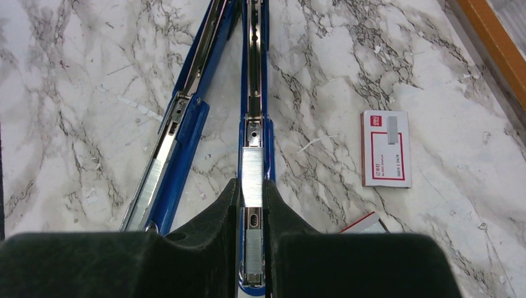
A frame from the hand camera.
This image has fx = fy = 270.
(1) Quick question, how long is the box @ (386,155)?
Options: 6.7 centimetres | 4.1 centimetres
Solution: 6.7 centimetres
